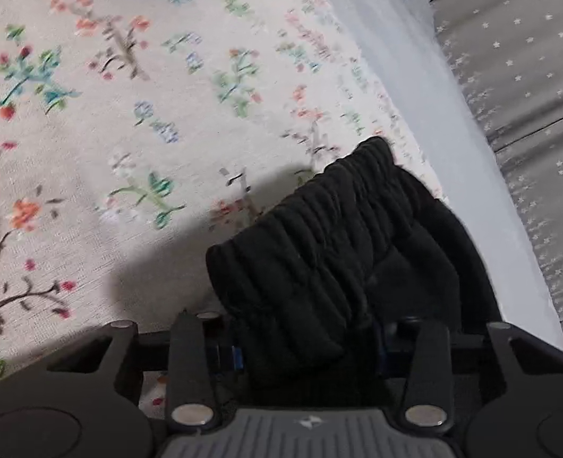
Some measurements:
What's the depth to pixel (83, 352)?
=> Roughly 83 mm from the viewpoint.
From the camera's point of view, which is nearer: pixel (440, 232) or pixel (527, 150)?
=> Pixel (440, 232), I think.
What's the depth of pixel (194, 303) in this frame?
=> It's 143 mm away.
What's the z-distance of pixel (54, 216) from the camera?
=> It's about 111 mm away.
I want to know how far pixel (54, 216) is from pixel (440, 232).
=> Approximately 166 mm.
